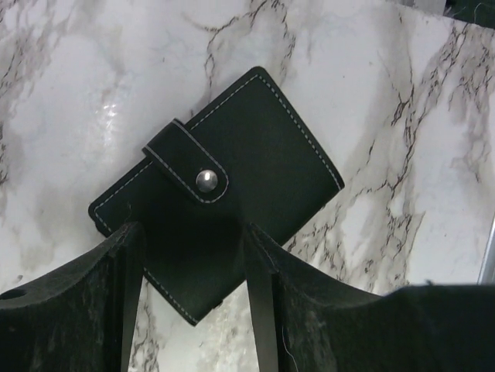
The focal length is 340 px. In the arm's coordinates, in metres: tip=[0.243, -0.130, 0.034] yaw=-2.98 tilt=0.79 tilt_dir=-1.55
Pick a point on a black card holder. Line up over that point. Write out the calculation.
Black card holder: pixel (247, 142)
Where the gripper would land: (191, 227)
Offset right in the picture ≈ 0.026 m
Offset up in the picture ≈ 0.038 m
Picture right, in the arm's axes = (cos(yaw), sin(yaw)) = (cos(-2.98), sin(-2.98)) = (-0.987, -0.161)
Picture up, in the arm's axes = (-sin(yaw), cos(yaw)) = (0.161, -0.987)
Move = offset right · picture right + offset up · picture up = 0.026 · (-0.987, -0.161) + 0.038 · (0.161, -0.987) = (-0.020, -0.042) m
Target = tip + move = (0.243, -0.130) + (-0.020, -0.042) = (0.223, -0.172) m
Distance to move = √((-0.020)² + (-0.042)²) = 0.047 m
Lined up before moving (within 0.02 m)? 0.047 ≥ 0.02, so no
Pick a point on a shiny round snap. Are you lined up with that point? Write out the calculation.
Shiny round snap: pixel (206, 178)
Where the gripper would land: (191, 227)
Offset right in the picture ≈ 0.007 m
Offset up in the picture ≈ 0.023 m
Picture right, in the arm's axes = (cos(yaw), sin(yaw)) = (cos(-2.98), sin(-2.98)) = (-0.987, -0.161)
Picture up, in the arm's axes = (-sin(yaw), cos(yaw)) = (0.161, -0.987)
Move = offset right · picture right + offset up · picture up = 0.007 · (-0.987, -0.161) + 0.023 · (0.161, -0.987) = (-0.003, -0.024) m
Target = tip + move = (0.243, -0.130) + (-0.003, -0.024) = (0.240, -0.154) m
Distance to move = √((-0.003)² + (-0.024)²) = 0.024 m
Lined up (within 0.02 m)? 0.024 ≥ 0.02, so no
